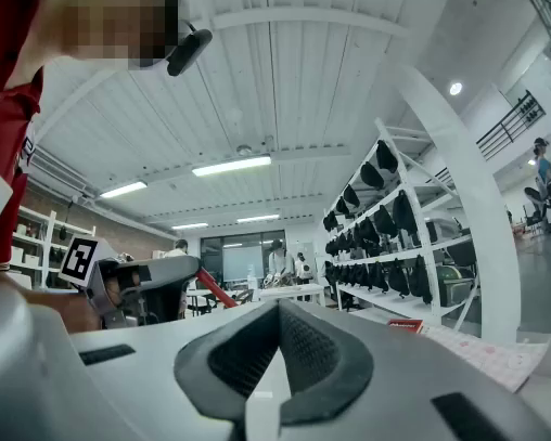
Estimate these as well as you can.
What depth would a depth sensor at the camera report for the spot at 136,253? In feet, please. 13.5 feet
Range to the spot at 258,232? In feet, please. 16.2 feet
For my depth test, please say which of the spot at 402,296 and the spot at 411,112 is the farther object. The spot at 411,112
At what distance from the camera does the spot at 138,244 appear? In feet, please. 13.9 feet
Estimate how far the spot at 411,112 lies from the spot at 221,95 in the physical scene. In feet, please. 8.6 feet
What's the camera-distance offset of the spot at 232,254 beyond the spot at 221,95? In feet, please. 11.2 feet
